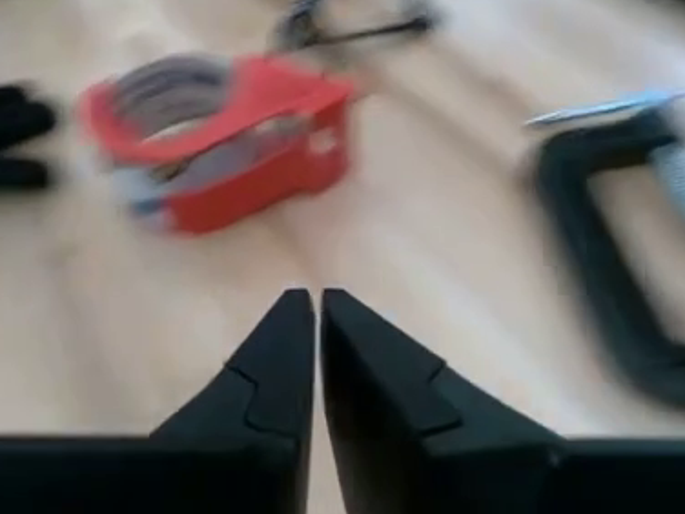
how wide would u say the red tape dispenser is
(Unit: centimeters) 12.0
